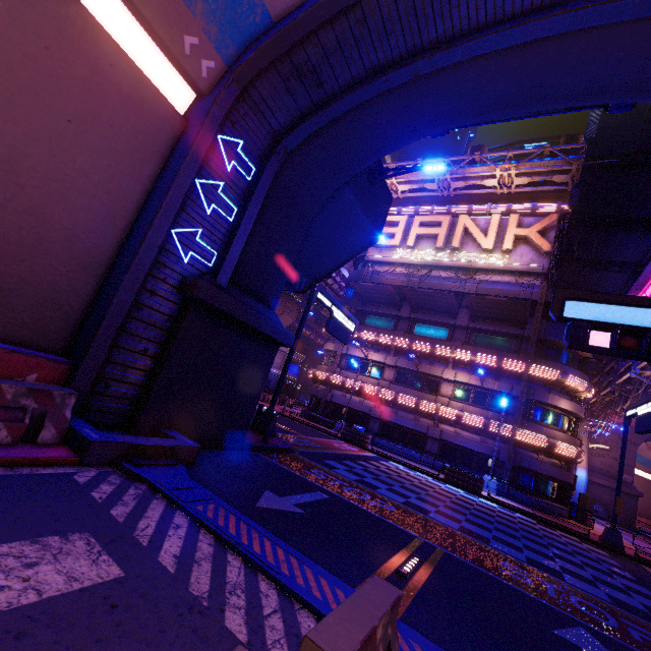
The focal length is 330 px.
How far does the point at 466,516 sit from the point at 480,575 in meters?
6.33

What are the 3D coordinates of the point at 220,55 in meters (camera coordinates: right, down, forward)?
(-2.59, -6.63, 8.00)

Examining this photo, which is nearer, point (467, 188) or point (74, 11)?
point (74, 11)

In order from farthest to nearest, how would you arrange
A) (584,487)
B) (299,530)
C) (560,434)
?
(584,487)
(560,434)
(299,530)

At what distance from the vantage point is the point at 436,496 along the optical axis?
14.4m

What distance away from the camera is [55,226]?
6.39 metres

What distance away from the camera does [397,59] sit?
28.0 feet

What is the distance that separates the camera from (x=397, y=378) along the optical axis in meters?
29.0

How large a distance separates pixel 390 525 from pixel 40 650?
286 inches

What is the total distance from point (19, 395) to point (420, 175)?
32032 mm

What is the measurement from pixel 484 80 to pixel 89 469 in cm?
1311

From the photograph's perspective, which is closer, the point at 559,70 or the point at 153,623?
the point at 153,623

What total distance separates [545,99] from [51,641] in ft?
45.1

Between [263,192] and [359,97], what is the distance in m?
3.78

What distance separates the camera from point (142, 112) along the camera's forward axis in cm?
735

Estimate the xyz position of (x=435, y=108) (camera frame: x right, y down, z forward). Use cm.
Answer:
(345, -678, 1016)

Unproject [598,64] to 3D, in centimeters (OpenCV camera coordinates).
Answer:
(669, -639, 797)

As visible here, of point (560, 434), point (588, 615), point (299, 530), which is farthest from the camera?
point (560, 434)

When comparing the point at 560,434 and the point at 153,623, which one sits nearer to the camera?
the point at 153,623

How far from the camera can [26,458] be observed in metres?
4.83

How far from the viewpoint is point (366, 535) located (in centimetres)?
684

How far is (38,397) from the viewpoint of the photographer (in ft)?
17.6

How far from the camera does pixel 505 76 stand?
8938mm
